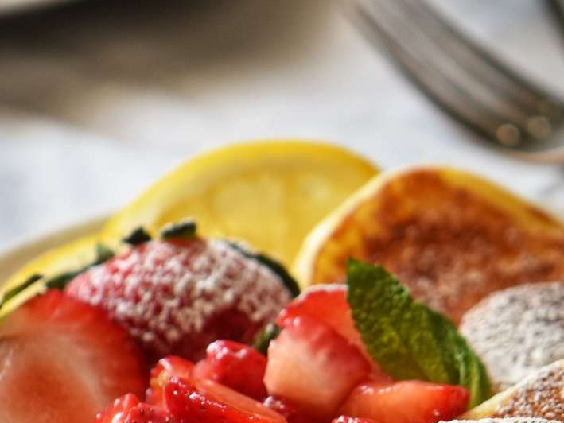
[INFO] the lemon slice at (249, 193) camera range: 488 mm
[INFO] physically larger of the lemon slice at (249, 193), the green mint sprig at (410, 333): The lemon slice
